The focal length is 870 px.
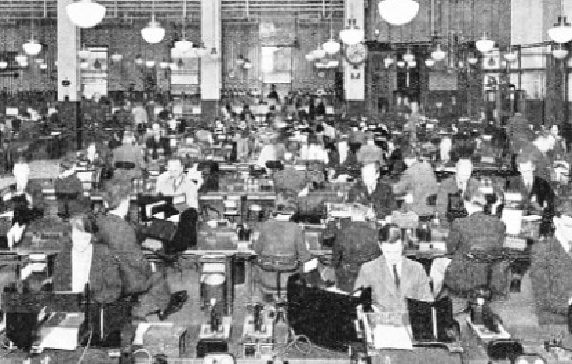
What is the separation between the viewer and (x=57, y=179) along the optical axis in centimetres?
998

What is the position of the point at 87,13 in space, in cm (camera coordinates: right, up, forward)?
(-209, 178, 903)

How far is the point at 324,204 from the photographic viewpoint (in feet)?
30.9

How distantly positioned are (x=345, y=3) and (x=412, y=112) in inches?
128

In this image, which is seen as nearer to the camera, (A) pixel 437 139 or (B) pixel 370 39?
(A) pixel 437 139

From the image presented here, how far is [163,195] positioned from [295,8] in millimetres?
14563

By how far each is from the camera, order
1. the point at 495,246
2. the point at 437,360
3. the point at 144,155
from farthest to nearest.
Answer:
the point at 144,155 > the point at 495,246 > the point at 437,360

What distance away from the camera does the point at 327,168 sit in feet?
41.9

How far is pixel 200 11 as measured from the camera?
23366mm

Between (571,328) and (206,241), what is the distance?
11.3 feet

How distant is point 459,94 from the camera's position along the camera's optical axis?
78.9ft

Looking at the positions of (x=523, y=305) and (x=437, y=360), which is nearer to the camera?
(x=437, y=360)

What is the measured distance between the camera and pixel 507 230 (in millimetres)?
7554

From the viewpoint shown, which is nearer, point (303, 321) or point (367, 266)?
point (303, 321)

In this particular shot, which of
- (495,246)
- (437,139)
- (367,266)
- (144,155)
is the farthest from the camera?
(437,139)

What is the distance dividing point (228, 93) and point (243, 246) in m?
20.1

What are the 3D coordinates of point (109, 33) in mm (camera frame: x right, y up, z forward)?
(-5534, 4649, 26990)

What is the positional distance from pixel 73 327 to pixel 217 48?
56.7ft

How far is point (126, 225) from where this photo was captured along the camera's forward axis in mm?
6988

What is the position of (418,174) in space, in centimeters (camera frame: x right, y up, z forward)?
(155, 9, 1032)

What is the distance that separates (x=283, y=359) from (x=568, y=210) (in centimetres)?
278

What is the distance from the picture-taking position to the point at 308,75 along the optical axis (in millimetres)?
27929

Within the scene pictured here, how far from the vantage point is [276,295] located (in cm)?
791
